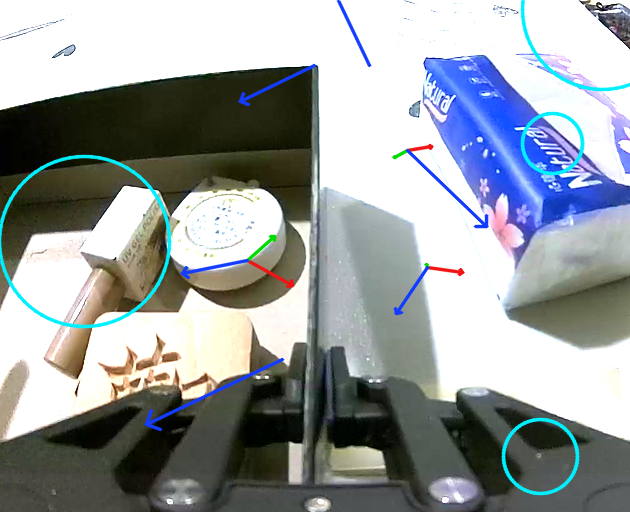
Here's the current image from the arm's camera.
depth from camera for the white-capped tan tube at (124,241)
173 millimetres.
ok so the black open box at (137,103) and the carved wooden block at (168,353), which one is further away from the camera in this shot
The black open box.
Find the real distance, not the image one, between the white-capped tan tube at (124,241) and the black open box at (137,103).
64 millimetres.
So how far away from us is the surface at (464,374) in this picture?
164 millimetres.
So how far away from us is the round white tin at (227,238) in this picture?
187 millimetres.
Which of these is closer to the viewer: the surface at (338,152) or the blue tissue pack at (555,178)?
The blue tissue pack at (555,178).
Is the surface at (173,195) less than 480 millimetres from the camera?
Yes.
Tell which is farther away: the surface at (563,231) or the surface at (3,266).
The surface at (3,266).
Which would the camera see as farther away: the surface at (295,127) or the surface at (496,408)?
The surface at (295,127).
